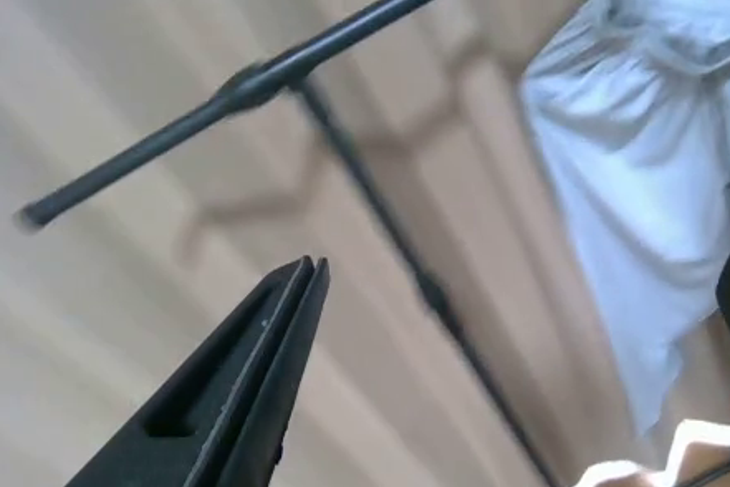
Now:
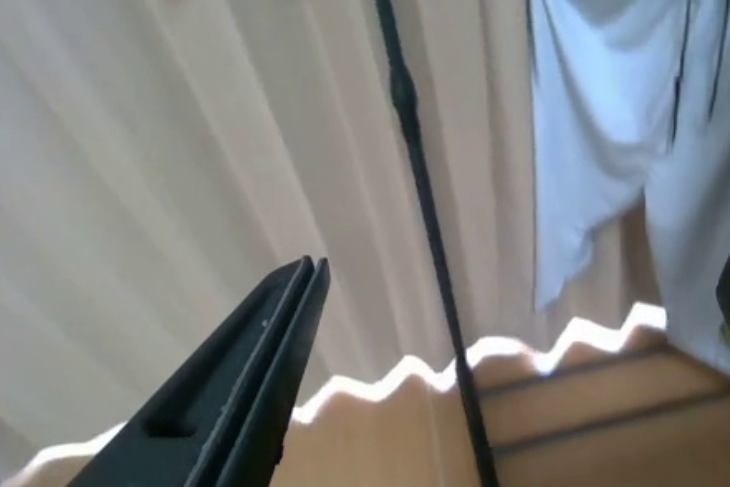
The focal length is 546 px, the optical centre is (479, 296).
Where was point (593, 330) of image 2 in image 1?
[707, 429]
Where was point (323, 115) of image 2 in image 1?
[361, 315]
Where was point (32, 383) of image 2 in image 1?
out of view
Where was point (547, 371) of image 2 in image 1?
out of view
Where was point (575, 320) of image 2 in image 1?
[683, 423]
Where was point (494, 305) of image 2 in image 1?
[589, 434]
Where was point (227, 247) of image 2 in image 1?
[302, 465]
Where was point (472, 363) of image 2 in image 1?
out of view
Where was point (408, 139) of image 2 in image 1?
[456, 338]
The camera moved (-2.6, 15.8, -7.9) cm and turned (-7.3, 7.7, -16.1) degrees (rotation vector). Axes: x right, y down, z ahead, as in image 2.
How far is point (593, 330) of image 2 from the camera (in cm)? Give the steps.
Match in image 1: (707, 429)
Lens distortion: small
With the camera's turn undone = (707, 429) rotated by (7.3, -7.7, 16.1) degrees = (588, 398)
Disparity in y = 398 - 330 = 68 px
Pixels from centre = 398 - 296 = 102 px
Depth = (focal length * move down - pixels from centre * move ahead) / disparity = (546 * 15.8 - 102 * (-7.9)) / 68 = (8626.8 - (-805.8)) / 68 = 9432.6 / 68 = 138.7 cm
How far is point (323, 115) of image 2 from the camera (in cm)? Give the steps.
Match in image 1: (361, 315)
Lens distortion: small
With the camera's turn undone = (361, 315) rotated by (7.3, -7.7, 16.1) degrees = (290, 200)
Disparity in y = 200 - 115 = 85 px
Pixels from centre = 200 - 296 = -96 px
Depth = (focal length * move down - pixels from centre * move ahead) / disparity = (546 * 15.8 - (-96) * (-7.9)) / 85 = (8626.8 - 758.4) / 85 = 7868.4 / 85 = 92.6 cm
